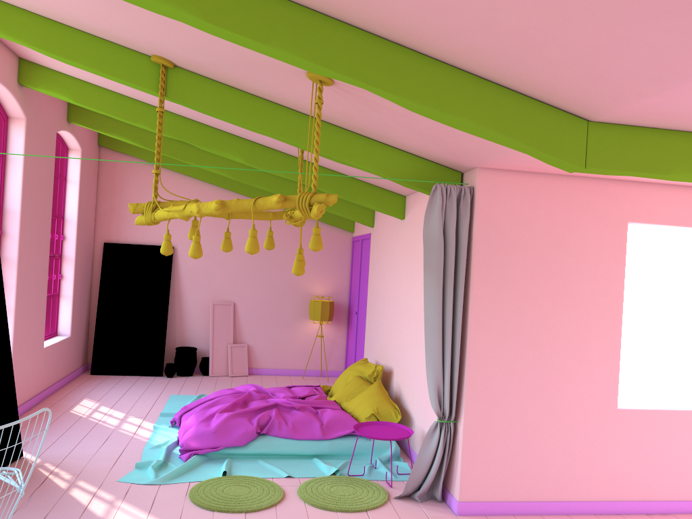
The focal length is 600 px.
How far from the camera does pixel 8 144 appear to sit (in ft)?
22.7

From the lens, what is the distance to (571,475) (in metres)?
5.20

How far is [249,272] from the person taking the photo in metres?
10.7

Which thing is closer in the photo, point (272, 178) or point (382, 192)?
point (382, 192)

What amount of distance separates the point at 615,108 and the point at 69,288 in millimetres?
8417

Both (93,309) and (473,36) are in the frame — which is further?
(93,309)

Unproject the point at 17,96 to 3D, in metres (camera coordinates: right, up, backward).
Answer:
(-3.64, 1.89, -6.66)

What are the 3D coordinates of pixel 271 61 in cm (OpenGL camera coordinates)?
(-51, 141, -412)

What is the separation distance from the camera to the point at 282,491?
17.3 ft

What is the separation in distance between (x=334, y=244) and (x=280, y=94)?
622 centimetres

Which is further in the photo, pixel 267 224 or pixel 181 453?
pixel 267 224

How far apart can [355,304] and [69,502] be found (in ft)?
20.2

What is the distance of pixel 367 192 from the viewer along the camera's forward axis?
7268 millimetres

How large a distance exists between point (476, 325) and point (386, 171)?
1538 millimetres

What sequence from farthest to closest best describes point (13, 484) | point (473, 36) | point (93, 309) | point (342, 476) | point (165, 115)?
1. point (93, 309)
2. point (165, 115)
3. point (342, 476)
4. point (13, 484)
5. point (473, 36)

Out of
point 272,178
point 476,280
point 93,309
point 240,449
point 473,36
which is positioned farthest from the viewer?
point 93,309

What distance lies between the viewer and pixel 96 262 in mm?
10281

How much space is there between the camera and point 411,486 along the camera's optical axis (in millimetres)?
5266

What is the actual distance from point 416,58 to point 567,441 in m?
3.64

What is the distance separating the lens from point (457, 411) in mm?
5174

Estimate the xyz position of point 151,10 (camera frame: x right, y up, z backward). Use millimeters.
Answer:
(-1007, 1327, -3107)

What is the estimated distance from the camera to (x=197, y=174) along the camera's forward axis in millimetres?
10404

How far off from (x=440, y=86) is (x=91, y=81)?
16.1 ft
